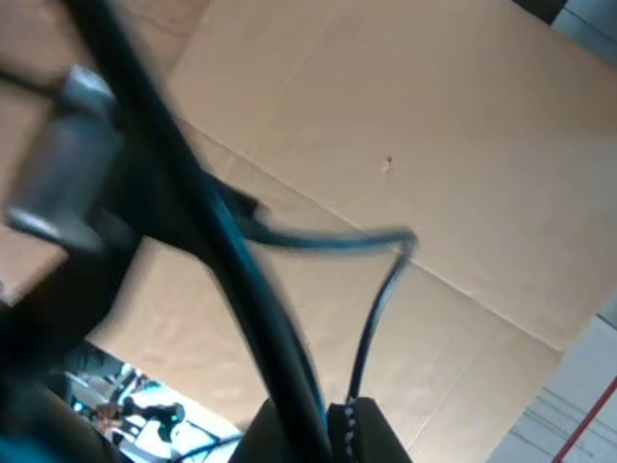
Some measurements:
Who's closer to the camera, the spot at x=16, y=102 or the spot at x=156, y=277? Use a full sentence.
In the comparison between the spot at x=16, y=102 and the spot at x=156, y=277, the closer to the camera is the spot at x=16, y=102.

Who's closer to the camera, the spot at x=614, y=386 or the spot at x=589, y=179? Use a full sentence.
In the comparison between the spot at x=614, y=386 and the spot at x=589, y=179, the closer to the camera is the spot at x=589, y=179.

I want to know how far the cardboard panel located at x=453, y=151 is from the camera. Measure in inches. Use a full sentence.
The depth of the cardboard panel located at x=453, y=151 is 33 inches.

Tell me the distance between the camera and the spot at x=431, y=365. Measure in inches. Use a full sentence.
Looking through the camera, the spot at x=431, y=365 is about 36 inches away.

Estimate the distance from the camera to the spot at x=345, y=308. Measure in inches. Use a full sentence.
The scene depth at the spot at x=345, y=308 is 36 inches.

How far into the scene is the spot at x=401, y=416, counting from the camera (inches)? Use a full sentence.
Looking through the camera, the spot at x=401, y=416 is about 36 inches away.

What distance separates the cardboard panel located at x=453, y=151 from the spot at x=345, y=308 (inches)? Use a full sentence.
A string stretched from the cardboard panel located at x=453, y=151 to the spot at x=345, y=308 would measure 12 inches.

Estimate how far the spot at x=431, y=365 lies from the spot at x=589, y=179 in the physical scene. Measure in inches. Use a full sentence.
As the crow flies, the spot at x=589, y=179 to the spot at x=431, y=365 is 15 inches.

